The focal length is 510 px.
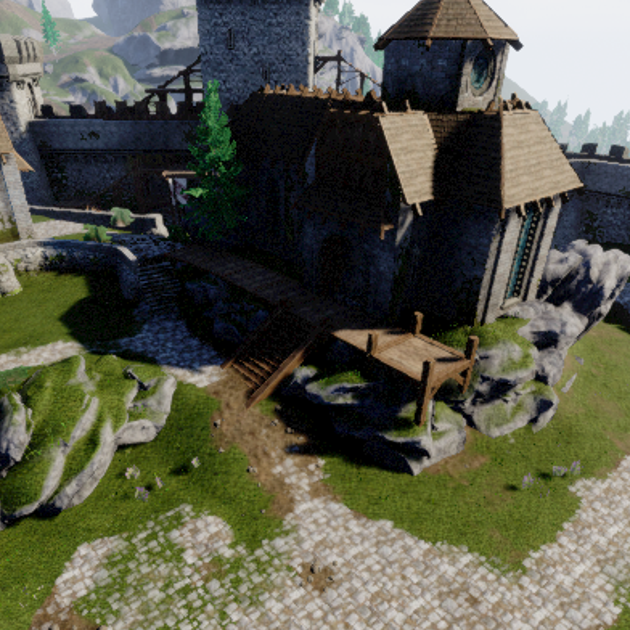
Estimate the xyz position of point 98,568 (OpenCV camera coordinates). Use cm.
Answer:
(-755, 884, 1664)

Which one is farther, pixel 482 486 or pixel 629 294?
pixel 629 294

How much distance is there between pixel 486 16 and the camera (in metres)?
24.5

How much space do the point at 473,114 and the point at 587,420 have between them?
15.3 metres

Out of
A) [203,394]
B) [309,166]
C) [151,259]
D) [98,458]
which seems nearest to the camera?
[98,458]

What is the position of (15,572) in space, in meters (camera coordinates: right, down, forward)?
(-10.32, 8.87, 16.24)

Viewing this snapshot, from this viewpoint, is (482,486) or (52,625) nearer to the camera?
(52,625)

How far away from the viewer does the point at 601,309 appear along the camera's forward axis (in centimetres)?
2938

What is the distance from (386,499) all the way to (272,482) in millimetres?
4670

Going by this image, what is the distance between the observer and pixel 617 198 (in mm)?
52391

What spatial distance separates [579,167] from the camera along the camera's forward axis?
53.8m

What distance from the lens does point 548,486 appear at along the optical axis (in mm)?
21290

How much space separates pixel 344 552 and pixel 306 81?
42531 millimetres

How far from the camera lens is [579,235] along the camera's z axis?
2211 inches

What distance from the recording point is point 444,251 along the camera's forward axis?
83.5ft

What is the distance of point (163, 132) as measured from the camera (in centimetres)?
5270

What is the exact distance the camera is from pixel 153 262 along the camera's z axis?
110 feet

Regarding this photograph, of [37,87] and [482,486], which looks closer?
[482,486]

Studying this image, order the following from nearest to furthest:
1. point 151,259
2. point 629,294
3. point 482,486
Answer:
point 482,486 < point 151,259 < point 629,294

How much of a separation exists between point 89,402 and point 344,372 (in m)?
11.1

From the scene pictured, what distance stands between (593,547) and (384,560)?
7.83 m

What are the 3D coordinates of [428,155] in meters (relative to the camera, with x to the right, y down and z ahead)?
(4.94, -6.90, 24.10)

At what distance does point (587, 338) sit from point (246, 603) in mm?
26448
